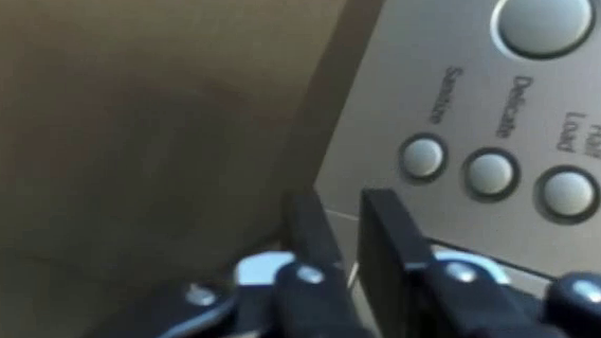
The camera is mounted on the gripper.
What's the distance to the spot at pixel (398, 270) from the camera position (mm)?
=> Approx. 144 millimetres.
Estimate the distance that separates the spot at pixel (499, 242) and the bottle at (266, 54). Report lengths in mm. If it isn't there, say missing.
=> missing
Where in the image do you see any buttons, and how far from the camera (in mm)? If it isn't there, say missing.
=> (496, 171), 191 millimetres
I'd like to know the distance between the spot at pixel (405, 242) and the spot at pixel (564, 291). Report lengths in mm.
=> Approx. 29 millimetres.
